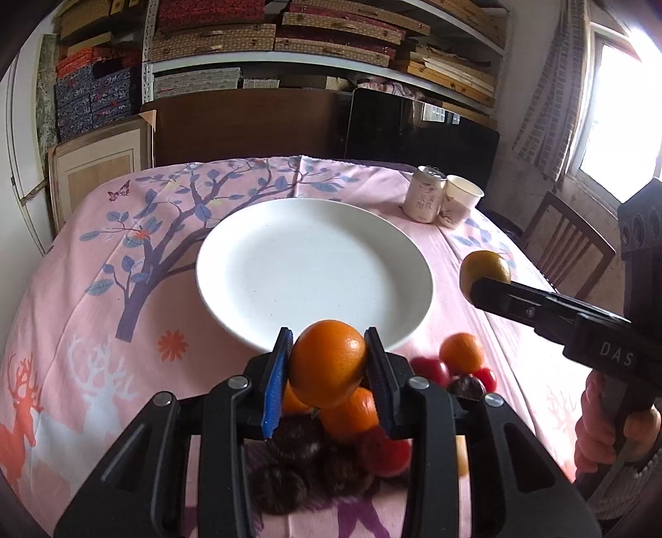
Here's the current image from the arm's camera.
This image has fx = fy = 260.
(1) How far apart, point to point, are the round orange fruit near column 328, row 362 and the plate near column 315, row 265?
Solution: About 21.0 cm
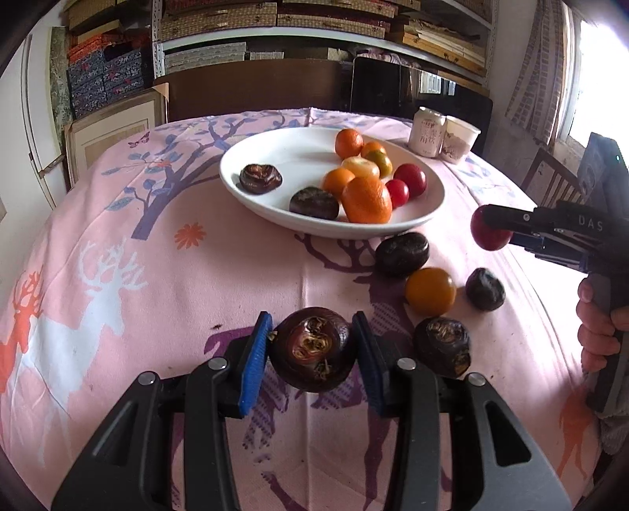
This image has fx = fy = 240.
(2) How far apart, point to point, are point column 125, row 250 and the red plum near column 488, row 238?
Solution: About 32.1 cm
